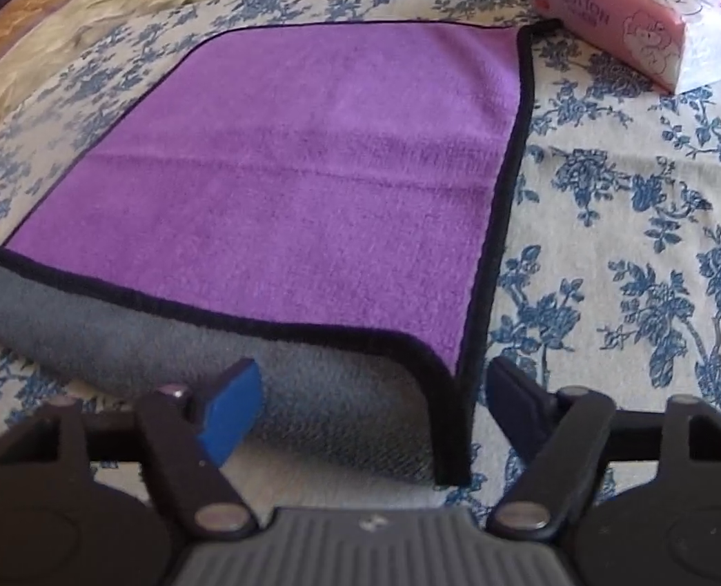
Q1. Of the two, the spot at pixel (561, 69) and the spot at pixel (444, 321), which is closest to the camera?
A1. Going with the spot at pixel (444, 321).

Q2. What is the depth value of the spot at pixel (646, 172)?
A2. It's roughly 22 cm from the lens.

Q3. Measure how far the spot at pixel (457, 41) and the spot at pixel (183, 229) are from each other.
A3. About 23 cm apart.

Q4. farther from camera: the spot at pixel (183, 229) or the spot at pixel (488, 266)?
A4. The spot at pixel (183, 229) is deeper.

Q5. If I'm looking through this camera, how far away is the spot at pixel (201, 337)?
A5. Close to 19 cm.

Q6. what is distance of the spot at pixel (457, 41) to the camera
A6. Around 32 cm.

